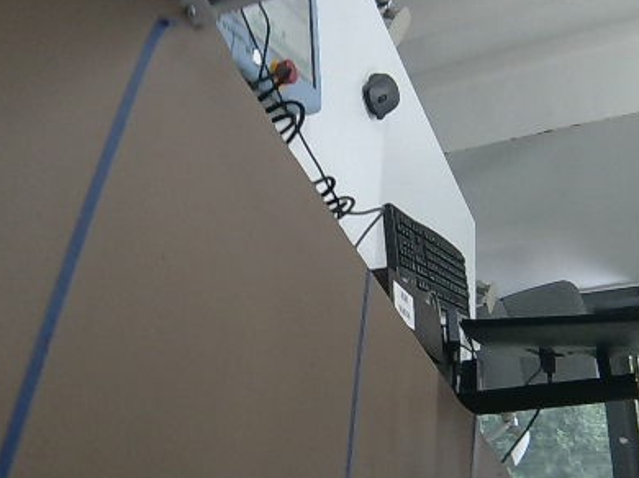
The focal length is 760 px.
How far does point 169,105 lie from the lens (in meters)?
0.554

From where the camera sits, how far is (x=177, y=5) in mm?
578

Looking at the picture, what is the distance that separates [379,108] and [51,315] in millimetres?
936

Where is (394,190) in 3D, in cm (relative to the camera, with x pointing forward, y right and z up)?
(133.9, 13.0, 8.4)

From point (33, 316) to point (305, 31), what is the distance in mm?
692

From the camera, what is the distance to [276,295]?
0.658m

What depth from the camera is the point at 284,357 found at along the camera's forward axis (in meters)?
0.651

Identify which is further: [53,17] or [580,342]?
[580,342]

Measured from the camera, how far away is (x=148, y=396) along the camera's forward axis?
0.478 m

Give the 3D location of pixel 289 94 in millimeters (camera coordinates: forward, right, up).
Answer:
(927, -37, 176)

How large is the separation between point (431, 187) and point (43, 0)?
1176 millimetres

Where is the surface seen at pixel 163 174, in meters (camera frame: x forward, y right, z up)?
(0.534, -0.110, 0.045)

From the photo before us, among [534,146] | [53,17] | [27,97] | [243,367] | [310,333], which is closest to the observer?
[27,97]

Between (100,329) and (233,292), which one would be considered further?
(233,292)

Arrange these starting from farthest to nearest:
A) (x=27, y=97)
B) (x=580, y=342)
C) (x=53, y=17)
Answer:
(x=580, y=342) > (x=53, y=17) > (x=27, y=97)

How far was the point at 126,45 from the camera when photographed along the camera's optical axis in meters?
0.519

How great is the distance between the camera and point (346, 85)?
1208 mm

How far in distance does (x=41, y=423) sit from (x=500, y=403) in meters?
1.003

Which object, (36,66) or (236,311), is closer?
(36,66)

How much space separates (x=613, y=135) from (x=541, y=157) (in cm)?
22.4

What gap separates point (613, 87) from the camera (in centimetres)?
235.3

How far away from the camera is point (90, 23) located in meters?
0.488

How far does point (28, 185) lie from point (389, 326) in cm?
55.8
